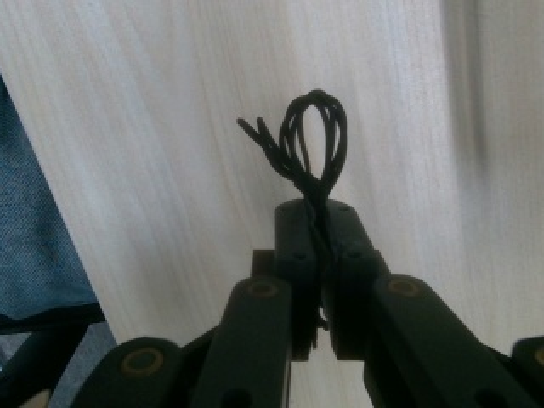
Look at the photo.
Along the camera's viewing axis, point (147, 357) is 5.8cm out.
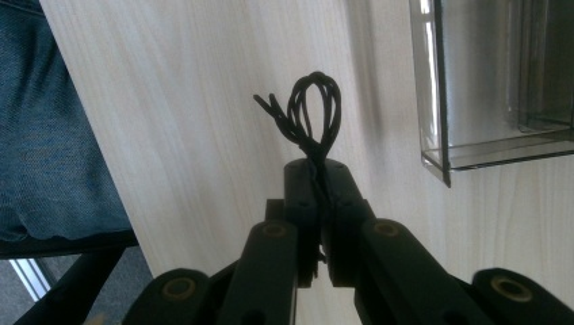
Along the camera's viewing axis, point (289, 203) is 8.2cm out.
